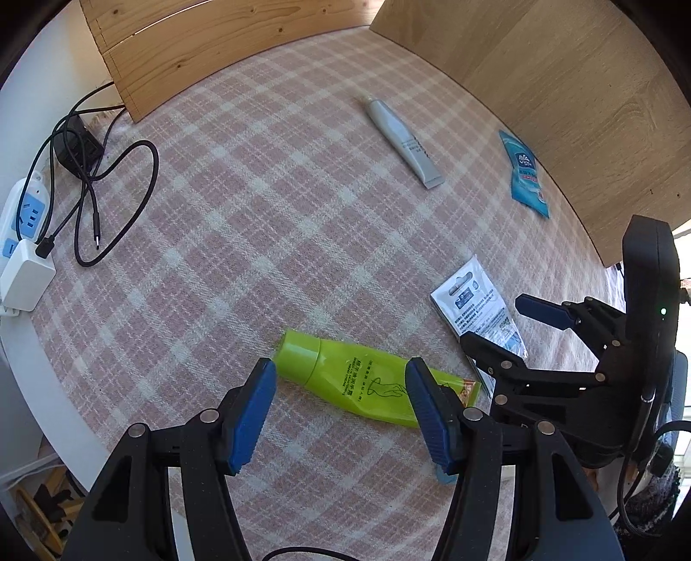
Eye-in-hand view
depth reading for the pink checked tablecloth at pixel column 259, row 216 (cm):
15.4
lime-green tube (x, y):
column 359, row 380
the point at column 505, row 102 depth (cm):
22.3
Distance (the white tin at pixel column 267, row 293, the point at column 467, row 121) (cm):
Not in frame.
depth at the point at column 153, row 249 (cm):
13.5
